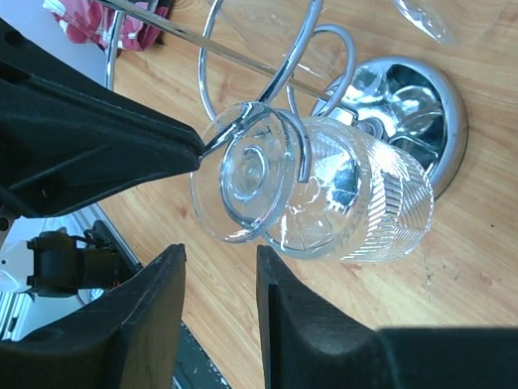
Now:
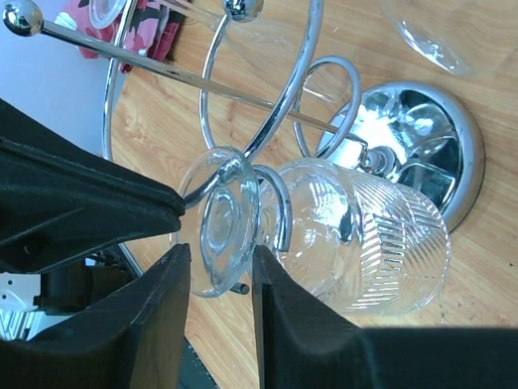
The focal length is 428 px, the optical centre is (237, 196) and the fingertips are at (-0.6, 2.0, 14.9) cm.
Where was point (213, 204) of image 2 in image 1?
[235, 153]
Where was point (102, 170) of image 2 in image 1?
[128, 108]
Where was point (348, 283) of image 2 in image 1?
[352, 233]
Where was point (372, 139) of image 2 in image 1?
[361, 111]
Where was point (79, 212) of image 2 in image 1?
[102, 151]
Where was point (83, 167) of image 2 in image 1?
[110, 104]
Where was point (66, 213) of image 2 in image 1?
[90, 152]
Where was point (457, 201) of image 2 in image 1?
[442, 169]
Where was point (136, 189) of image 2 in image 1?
[160, 126]
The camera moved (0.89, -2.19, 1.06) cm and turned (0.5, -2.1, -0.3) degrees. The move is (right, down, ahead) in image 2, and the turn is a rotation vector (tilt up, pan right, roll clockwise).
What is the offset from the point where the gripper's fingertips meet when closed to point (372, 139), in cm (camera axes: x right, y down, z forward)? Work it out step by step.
In image 1: (361, 111)
Lens distortion: small
Without the rotation = (361, 111) rotated by (-0.5, 2.1, 0.3) degrees = (378, 115)
Parallax in y = 115 - 139 = -24 px
Pixels from centre = 115 - 196 = -81 px
Depth = (focal length * move down - pixels from centre * move ahead) / parallax = (428 * (-2.19) - (-81) * 1.06) / (-24) = (-937.32 - (-85.86)) / (-24) = -851.46 / (-24) = 35.5 cm
Right of the camera = (x - centre x) * depth / focal length = (372 - 237) * 35.5 / 428 = 11.2 cm
Down from the camera = (y - centre y) * depth / focal length = (139 - 196) * 35.5 / 428 = -4.7 cm
From the fingertips = (right, down, depth) - fingertips = (11.2, -4.7, 35.5) - (-0.6, 2.0, 14.9) = (11.8, -6.7, 20.6) cm
Is that point where the fingertips would close? no
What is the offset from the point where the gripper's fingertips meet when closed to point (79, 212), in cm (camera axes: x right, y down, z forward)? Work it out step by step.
In image 1: (102, 151)
Lens distortion: small
Without the rotation = (102, 151) rotated by (-0.5, 2.1, 0.3) degrees = (119, 155)
Parallax in y = 155 - 212 = -57 px
Pixels from centre = 155 - 196 = -41 px
Depth = (focal length * move down - pixels from centre * move ahead) / parallax = (428 * (-2.19) - (-41) * 1.06) / (-57) = (-937.32 - (-43.46)) / (-57) = -893.86 / (-57) = 15.7 cm
Right of the camera = (x - centre x) * depth / focal length = (79 - 237) * 15.7 / 428 = -5.8 cm
Down from the camera = (y - centre y) * depth / focal length = (212 - 196) * 15.7 / 428 = 0.6 cm
From the fingertips = (right, down, depth) - fingertips = (-5.8, 0.6, 15.7) - (-0.6, 2.0, 14.9) = (-5.2, -1.4, 0.8) cm
Is that point where the fingertips would close? no
